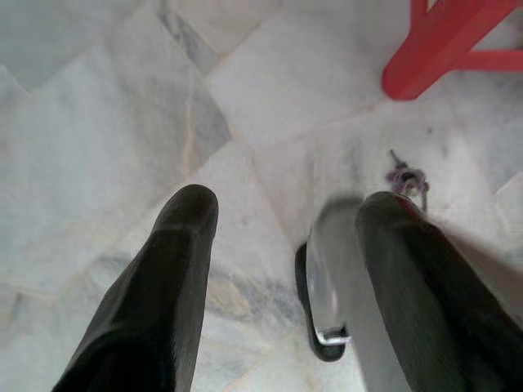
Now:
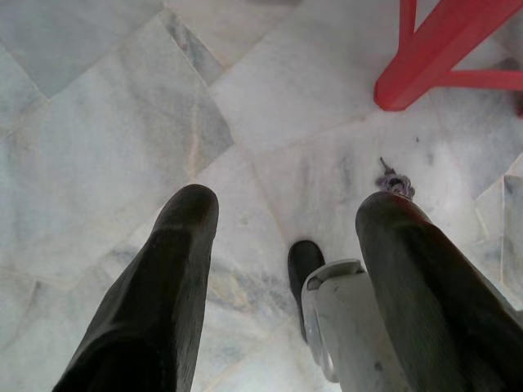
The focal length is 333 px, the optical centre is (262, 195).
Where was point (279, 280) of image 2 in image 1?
[284, 286]
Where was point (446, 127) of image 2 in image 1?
[461, 117]
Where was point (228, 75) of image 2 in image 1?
[224, 65]
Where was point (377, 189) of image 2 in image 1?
[387, 184]
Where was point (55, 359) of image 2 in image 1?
[37, 380]
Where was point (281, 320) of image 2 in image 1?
[287, 330]
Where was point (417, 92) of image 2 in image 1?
[431, 77]
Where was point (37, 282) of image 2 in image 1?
[18, 294]
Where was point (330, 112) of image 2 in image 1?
[335, 102]
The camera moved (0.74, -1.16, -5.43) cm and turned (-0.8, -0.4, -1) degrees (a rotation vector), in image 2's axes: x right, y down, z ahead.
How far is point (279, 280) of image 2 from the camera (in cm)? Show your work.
Same point in image 1: (284, 286)
Lens distortion: small
Without the rotation = (284, 286) rotated by (0.8, 0.4, 1) degrees = (285, 281)
Disparity in x = 285 - 279 = 6 px, too small to triangulate
Estimated depth: about 64.0 cm
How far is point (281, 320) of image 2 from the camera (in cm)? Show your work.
Same point in image 1: (287, 330)
Lens distortion: small
Without the rotation = (287, 330) rotated by (0.8, 0.4, 1) degrees = (287, 325)
Disparity in x = 287 - 281 = 6 px, too small to triangulate
Estimated depth: about 63.4 cm
